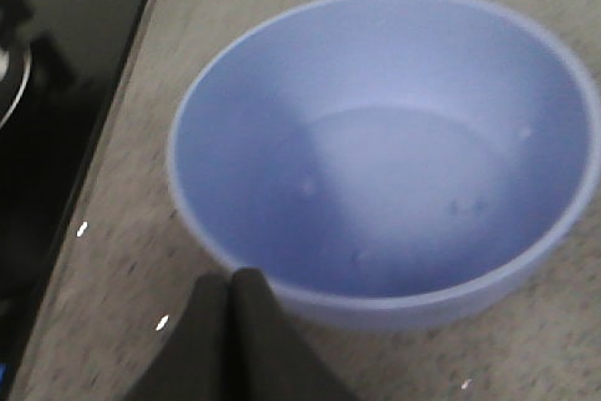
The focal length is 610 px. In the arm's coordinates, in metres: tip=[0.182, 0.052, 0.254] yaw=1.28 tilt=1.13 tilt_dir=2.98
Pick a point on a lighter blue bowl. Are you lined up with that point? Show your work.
Lighter blue bowl: at (391, 148)
Where the gripper would land if it went straight down: below the image
Error right in the image: about 0.045 m
Error up in the image: about 0.133 m
Image right, in the arm's axes = (cos(yaw), sin(yaw)) = (cos(1.28), sin(1.28)) = (0.287, 0.958)
Image up, in the arm's axes = (-sin(yaw), cos(yaw)) = (-0.958, 0.287)
Move = error right * image right + error up * image up = 0.045 * (0.287, 0.958) + 0.133 * (-0.958, 0.287) = (-0.114, 0.081) m
New position = tip + move = (0.182, 0.052) + (-0.114, 0.081) = (0.068, 0.133) m
Distance to move = sqrt((-0.114)^2 + 0.081^2) = 0.140 m
Lined up (within 0.02 m)? 0.140 >= 0.02, so no
